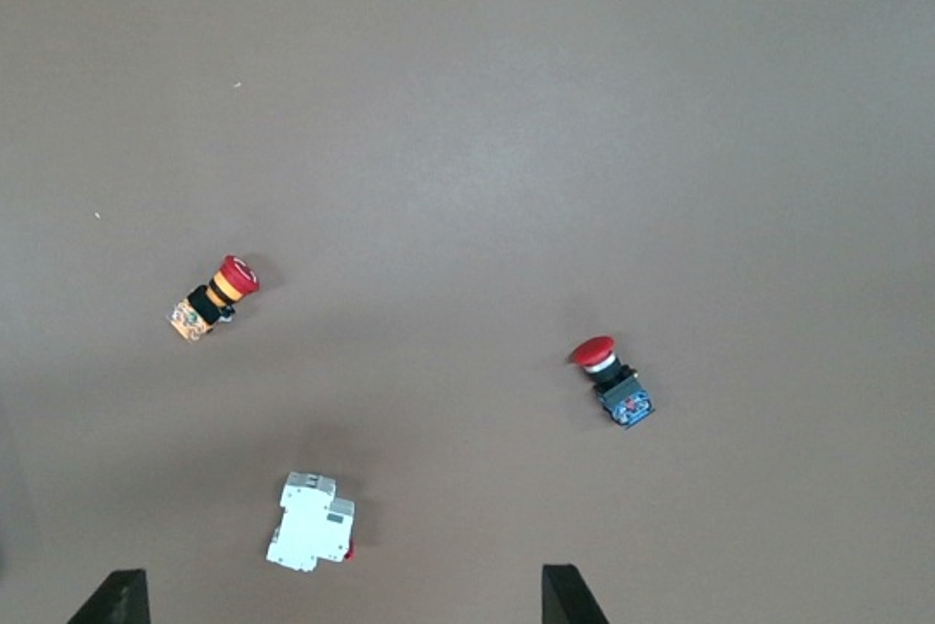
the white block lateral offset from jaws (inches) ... 2 left
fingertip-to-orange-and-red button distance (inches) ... 17
